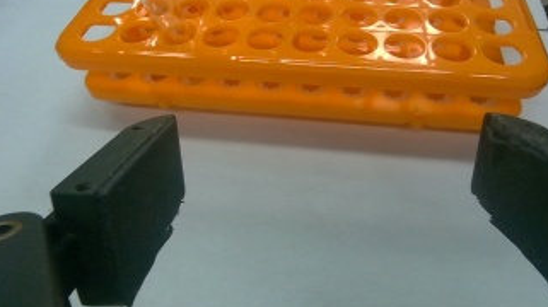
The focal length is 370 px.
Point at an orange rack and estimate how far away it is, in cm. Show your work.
Position in the image: (378, 33)
Edges: (69, 23), (540, 40)
Size in pixels = √((540 - 69)² + (40 - 23)²) = 471 px
Physical size ≈ 24.0 cm
Depth = focal length · physical size / size in pixels = 370 · 24.0 / 471 = 18.9 cm
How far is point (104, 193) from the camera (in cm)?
6.5
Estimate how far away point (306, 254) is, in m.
0.164
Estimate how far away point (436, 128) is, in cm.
20.4
